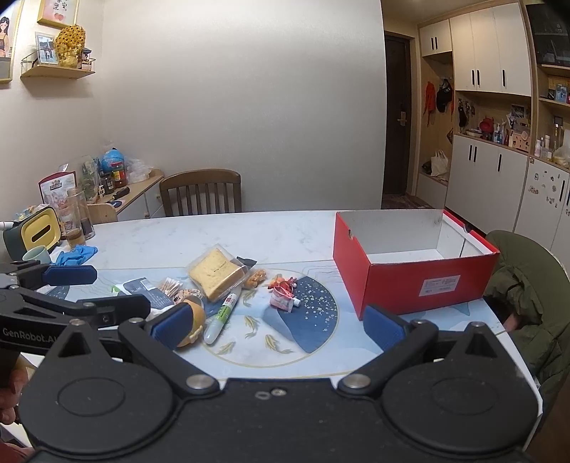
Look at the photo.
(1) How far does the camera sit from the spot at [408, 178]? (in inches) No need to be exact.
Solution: Depth: 119in.
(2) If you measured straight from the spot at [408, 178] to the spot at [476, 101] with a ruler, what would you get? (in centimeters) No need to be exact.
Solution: Somewhere around 139cm.
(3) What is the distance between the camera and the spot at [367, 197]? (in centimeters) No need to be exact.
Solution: Estimated at 151cm.
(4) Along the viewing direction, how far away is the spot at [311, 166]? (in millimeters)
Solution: It's roughly 1397mm from the lens.
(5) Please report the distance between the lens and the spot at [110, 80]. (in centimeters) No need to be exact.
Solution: I'd estimate 105cm.
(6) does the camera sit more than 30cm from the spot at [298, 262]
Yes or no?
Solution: Yes.
